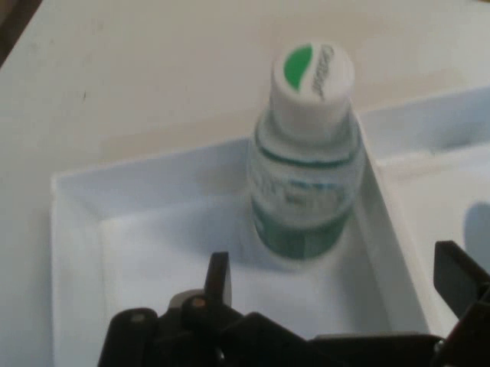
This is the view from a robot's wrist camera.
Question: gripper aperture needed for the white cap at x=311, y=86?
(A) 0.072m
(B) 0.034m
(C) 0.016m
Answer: (B)

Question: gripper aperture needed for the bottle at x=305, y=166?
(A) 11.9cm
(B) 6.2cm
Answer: (B)

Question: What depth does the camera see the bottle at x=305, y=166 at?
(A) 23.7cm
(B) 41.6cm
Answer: (A)

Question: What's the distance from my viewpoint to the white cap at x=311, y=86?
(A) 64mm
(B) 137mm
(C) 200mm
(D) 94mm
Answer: (C)

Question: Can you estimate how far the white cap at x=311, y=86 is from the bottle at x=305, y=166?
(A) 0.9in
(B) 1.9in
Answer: (B)

